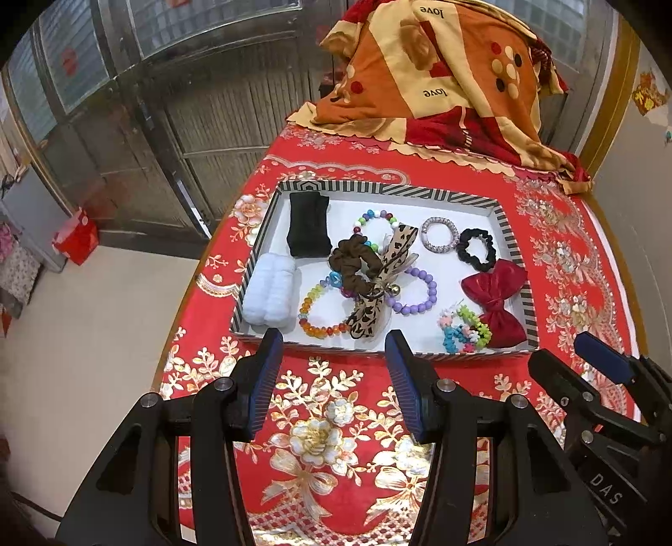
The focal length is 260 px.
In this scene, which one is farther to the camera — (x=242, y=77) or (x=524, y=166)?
(x=242, y=77)

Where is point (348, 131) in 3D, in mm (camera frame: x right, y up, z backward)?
(32, 296, -479)

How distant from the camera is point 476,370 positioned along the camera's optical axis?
0.782ft

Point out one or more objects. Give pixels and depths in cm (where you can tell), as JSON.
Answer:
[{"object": "striped-rim white tray", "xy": [378, 191], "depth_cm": 34.9}, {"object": "white fluffy tie", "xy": [271, 291]}, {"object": "purple bead bracelet", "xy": [415, 289]}, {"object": "leopard bow", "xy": [380, 286], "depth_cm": 26.6}, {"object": "black scrunchie", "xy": [476, 249], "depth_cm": 31.7}, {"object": "red bin", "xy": [75, 239]}]

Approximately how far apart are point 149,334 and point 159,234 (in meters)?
0.677

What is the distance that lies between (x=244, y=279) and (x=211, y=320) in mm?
70

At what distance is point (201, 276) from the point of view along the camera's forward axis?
11.72 inches

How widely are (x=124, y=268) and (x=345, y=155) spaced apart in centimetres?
172.9

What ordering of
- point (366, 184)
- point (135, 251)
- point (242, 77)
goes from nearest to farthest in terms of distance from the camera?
point (366, 184), point (242, 77), point (135, 251)

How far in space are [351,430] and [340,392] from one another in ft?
0.134

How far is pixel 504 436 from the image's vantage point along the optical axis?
0.056m

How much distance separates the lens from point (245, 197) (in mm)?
370

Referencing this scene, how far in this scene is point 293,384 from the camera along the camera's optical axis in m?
0.245

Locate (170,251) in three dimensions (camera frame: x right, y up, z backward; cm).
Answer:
(-101.3, 14.4, -139.0)

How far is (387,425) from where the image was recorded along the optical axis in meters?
0.218

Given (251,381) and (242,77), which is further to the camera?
(242,77)

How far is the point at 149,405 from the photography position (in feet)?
0.201

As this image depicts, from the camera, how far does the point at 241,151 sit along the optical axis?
2.954ft
